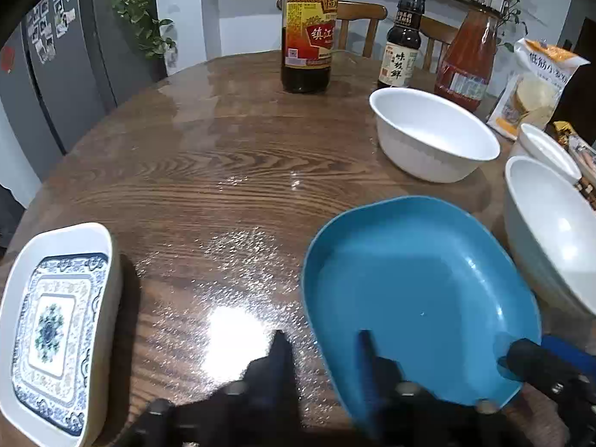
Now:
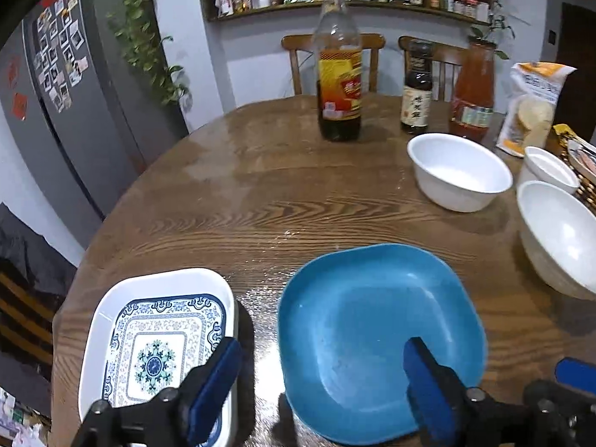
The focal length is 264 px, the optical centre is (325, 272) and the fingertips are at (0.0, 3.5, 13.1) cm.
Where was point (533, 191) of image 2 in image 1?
[525, 170]
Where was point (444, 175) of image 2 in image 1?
[411, 131]
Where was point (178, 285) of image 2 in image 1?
[80, 241]
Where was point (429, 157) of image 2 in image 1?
[395, 112]
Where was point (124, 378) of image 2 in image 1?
[27, 342]
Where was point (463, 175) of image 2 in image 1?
[436, 135]
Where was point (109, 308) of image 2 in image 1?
[26, 265]
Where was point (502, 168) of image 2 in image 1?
[488, 134]
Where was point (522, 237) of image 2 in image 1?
[506, 223]
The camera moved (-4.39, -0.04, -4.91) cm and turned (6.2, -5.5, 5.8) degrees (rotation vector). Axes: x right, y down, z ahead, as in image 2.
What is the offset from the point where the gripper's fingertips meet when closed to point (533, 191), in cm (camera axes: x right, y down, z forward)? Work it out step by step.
In image 1: (525, 170)
Lens distortion: too large to triangulate
Depth ≈ 19.9 cm
Right of the camera ≈ 21.5 cm
Down from the camera ≈ -8.3 cm
From the fingertips = (right, down, depth) - fingertips = (21.5, -8.3, 19.9) - (0.0, 3.5, 13.1) = (21.5, -11.8, 6.8) cm
Is that point where the fingertips would close? no
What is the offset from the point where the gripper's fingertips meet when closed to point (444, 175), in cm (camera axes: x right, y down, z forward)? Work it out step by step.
In image 1: (411, 131)
Lens distortion: too large to triangulate
Depth ≈ 28.0 cm
Right of the camera ≈ 14.4 cm
Down from the camera ≈ -11.7 cm
From the fingertips = (right, down, depth) - fingertips = (14.4, -11.7, 28.0) - (0.0, 3.5, 13.1) = (14.4, -15.2, 14.9) cm
Is that point where the fingertips would close? no
